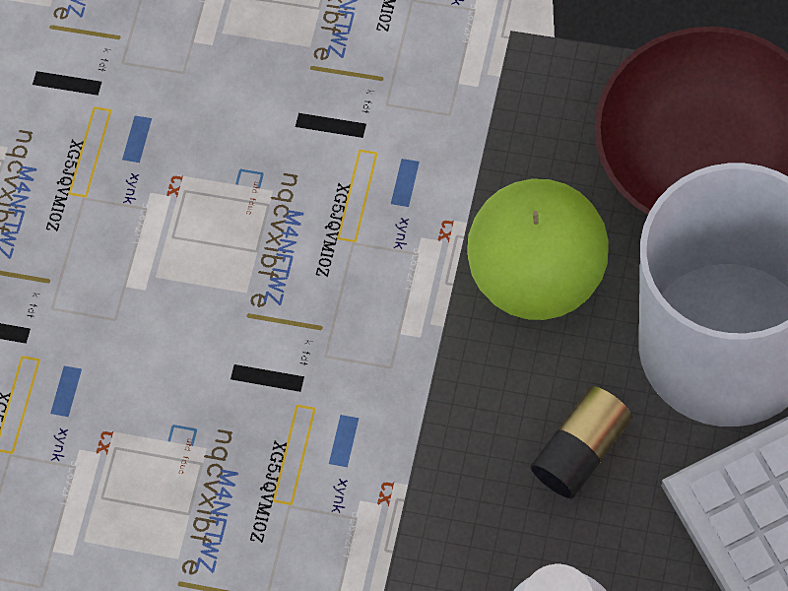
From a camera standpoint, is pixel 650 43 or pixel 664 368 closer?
pixel 664 368

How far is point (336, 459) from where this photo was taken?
229.6 cm

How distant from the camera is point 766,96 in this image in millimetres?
1357

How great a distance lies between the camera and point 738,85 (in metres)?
1.363

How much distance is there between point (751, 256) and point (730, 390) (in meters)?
0.091

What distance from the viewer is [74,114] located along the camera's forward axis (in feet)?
8.035

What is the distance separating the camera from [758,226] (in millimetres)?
1280

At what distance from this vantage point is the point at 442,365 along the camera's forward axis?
52.08 inches

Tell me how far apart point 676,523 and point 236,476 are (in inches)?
41.43

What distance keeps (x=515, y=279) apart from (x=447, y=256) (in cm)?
108.3

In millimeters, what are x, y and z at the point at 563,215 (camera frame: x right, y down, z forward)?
(82, -39, 1282)

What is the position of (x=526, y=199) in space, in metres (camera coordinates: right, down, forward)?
(0.064, -0.046, 1.287)

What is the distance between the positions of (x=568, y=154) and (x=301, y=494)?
0.968m

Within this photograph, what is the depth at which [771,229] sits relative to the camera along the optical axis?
1.277 m

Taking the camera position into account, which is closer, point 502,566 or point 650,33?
point 502,566

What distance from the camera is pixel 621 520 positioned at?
1.284 meters
